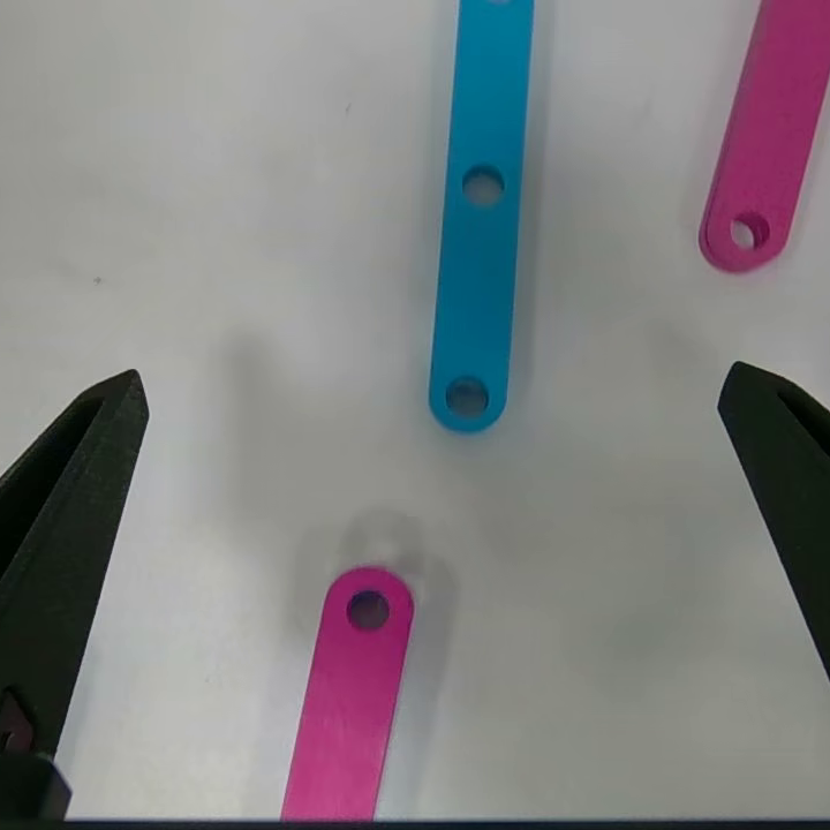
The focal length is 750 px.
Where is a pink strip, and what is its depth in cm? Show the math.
Position in the image: (782, 38)
Opposite edges: (730, 121), (812, 142)
Size in the image = √((812 − 730)² + (142 − 121)²) = 85 px
True size ≈ 1.9 cm
Distance = focal length × true size ÷ size in the image = 750 × 1.9 ÷ 85 = 16.8 cm
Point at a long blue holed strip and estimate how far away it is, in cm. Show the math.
Position in the image: (500, 36)
Opposite edges: (444, 211), (518, 217)
Size in the image = √((518 − 444)² + (217 − 211)²) = 74 px
True size ≈ 1.8 cm
Distance = focal length × true size ÷ size in the image = 750 × 1.8 ÷ 74 = 18.2 cm
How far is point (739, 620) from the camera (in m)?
0.171
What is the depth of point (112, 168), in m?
0.188
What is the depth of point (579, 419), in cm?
17.7
